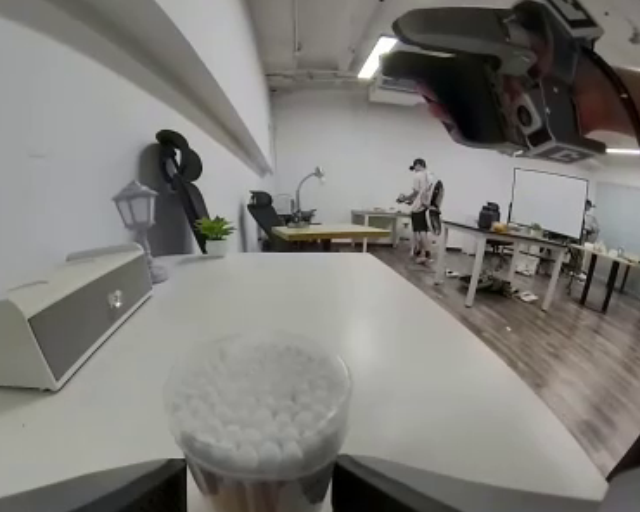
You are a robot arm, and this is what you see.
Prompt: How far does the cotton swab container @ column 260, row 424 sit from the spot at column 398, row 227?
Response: 5.25 meters

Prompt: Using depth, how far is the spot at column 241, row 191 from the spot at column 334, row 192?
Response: 2.72 meters

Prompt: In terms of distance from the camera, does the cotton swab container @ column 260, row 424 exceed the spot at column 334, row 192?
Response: no

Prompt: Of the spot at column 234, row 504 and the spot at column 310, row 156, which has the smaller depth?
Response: the spot at column 234, row 504

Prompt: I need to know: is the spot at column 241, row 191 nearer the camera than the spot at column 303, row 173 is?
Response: yes

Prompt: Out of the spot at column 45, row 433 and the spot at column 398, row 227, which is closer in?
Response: the spot at column 45, row 433

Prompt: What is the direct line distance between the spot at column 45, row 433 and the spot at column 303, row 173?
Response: 5.04 meters

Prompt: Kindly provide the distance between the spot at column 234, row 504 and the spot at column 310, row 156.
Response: 5.14 meters

